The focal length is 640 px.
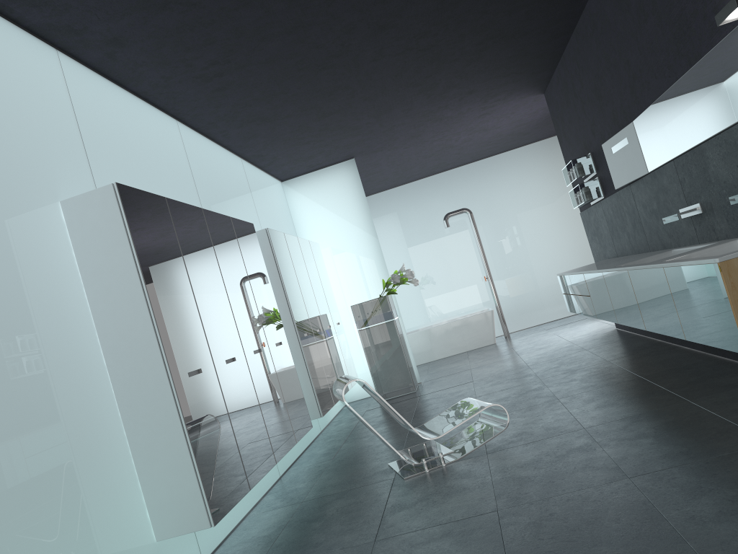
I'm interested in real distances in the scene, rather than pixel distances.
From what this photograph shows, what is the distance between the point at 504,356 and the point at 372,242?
283 centimetres

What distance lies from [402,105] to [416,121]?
1.00m

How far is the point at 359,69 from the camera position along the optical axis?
262 inches

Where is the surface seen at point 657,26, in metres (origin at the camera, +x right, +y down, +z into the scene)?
(2.34, -2.15, 5.19)

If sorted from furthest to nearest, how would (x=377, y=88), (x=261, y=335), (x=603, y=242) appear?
1. (x=603, y=242)
2. (x=377, y=88)
3. (x=261, y=335)

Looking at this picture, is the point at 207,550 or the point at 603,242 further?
the point at 603,242

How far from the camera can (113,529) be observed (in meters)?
3.60

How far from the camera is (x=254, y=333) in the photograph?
5.70 metres

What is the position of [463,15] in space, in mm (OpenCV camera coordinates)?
(895, -2620, 6084)

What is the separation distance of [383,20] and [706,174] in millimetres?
3007

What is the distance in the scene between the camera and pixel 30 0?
3.95m

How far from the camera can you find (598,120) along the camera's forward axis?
297 inches

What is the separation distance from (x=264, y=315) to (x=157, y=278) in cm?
204

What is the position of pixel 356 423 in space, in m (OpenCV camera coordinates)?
(-0.16, 1.71, 8.24)

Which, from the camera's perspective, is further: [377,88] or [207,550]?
[377,88]

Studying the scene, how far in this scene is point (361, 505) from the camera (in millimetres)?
4700

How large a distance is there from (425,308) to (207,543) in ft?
32.3

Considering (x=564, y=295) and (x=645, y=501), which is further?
(x=564, y=295)

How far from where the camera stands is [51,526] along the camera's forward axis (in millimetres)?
3133

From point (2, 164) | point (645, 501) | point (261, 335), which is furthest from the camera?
point (261, 335)

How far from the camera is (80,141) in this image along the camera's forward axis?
14.8 feet

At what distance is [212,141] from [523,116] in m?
5.86

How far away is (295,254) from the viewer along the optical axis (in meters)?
8.13
